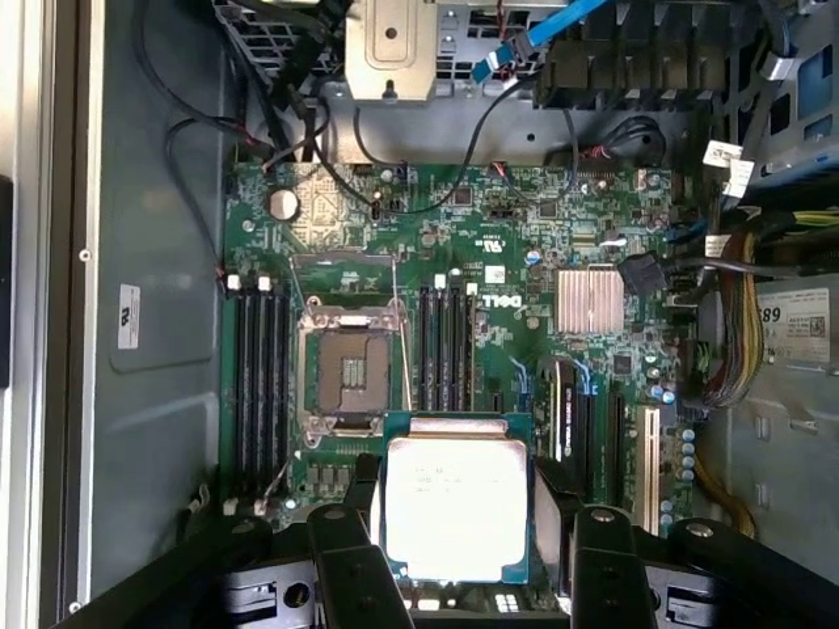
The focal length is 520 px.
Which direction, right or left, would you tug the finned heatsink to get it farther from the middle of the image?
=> right
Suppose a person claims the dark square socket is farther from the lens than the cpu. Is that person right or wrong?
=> right
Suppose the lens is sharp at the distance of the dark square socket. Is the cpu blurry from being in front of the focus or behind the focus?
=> in front of the focus
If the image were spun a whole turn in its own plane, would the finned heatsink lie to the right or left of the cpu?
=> right
